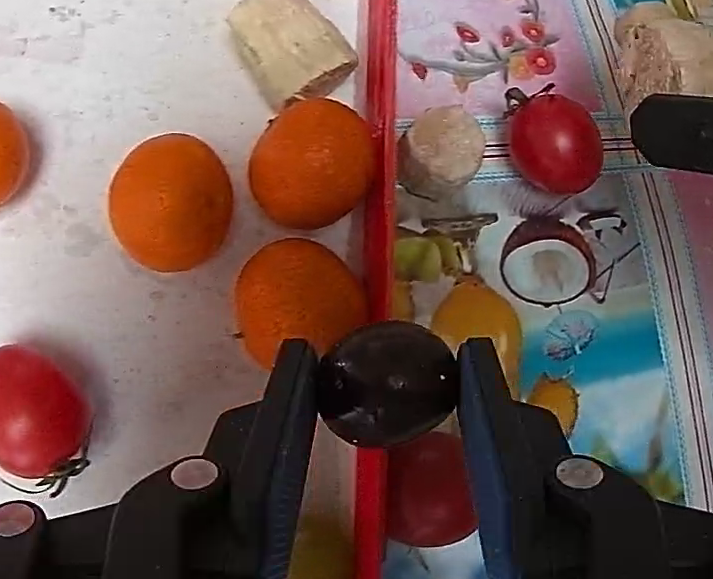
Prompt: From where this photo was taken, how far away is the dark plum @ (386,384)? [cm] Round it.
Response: Close to 12 cm.

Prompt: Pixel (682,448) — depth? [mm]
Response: I'd estimate 184 mm.

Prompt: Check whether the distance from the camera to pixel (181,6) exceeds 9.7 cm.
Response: yep

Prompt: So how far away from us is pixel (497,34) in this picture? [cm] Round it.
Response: 21 cm.

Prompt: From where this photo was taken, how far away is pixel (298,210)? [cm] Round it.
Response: Roughly 16 cm from the viewpoint.

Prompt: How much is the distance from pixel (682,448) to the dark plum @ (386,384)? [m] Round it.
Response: The distance is about 0.13 m.

